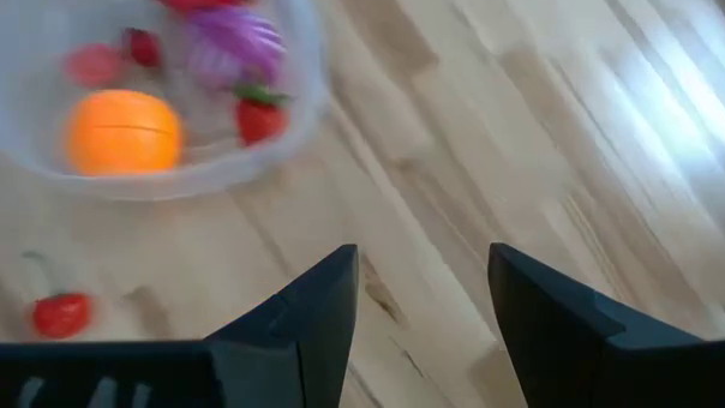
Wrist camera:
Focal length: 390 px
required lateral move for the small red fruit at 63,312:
Left
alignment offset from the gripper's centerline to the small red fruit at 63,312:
Left: 19 cm, down: 8 cm
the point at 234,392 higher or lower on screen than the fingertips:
Lower
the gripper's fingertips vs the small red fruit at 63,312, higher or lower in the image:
Higher
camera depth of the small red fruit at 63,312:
21 cm
